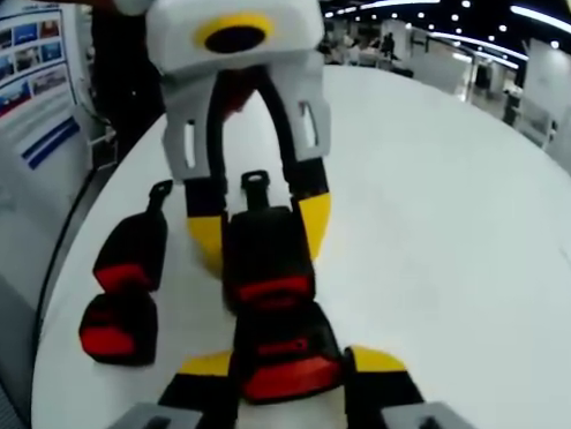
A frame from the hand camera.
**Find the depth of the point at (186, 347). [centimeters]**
12.0 centimeters

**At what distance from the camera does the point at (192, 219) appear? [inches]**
5.5 inches

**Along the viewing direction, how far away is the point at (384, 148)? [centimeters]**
31.5 centimeters

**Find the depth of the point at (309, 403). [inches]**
3.8 inches

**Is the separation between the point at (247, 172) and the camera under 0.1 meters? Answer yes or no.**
no

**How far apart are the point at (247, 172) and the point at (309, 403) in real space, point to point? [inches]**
8.7 inches

